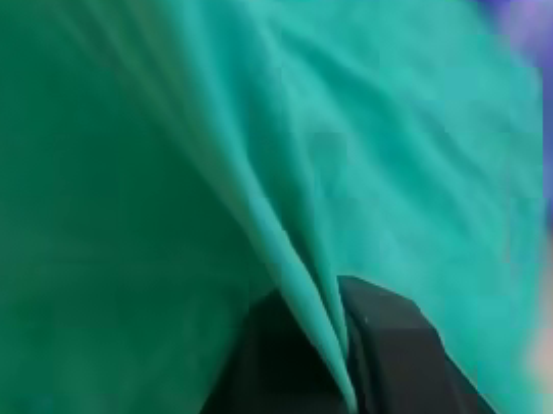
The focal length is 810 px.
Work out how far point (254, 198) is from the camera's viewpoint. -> 7.5 cm
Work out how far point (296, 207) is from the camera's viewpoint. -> 7.8 cm
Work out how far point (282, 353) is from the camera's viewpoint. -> 7.3 cm
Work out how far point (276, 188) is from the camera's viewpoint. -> 7.7 cm
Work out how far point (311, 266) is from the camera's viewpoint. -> 7.8 cm
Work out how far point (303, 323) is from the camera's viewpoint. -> 7.5 cm
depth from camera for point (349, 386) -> 7.0 cm
